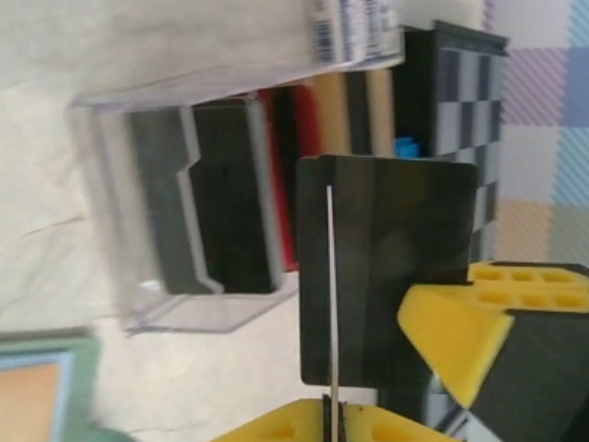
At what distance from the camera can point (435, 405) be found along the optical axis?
0.504m

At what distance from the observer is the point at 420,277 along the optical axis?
199 millimetres

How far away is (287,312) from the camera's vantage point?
1.230ft

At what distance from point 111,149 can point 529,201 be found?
1.790ft

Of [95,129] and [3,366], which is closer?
[3,366]

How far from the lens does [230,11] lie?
0.990 feet

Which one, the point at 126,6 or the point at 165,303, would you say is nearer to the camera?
the point at 126,6

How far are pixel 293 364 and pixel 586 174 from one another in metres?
0.433

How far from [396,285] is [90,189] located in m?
0.132

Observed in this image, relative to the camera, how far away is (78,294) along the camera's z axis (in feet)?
0.819

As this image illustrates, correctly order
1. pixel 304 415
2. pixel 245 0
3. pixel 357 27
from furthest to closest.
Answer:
pixel 357 27, pixel 245 0, pixel 304 415

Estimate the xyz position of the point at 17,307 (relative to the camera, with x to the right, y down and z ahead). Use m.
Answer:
(-0.104, 0.033, 0.229)

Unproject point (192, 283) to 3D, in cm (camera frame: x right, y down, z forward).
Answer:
(-4.5, 2.8, 26.9)

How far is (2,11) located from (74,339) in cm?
12.8

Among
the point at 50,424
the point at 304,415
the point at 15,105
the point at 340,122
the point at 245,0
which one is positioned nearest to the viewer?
the point at 304,415

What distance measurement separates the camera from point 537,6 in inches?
25.51

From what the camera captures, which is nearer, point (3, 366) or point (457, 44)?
point (3, 366)

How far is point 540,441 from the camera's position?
18.2 cm

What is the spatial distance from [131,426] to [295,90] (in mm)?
174

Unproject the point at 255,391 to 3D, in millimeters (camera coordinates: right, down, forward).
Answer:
(-23, 103, 358)

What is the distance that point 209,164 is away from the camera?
0.242 meters

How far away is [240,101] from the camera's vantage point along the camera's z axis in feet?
0.776

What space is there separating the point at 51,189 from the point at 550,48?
590 millimetres
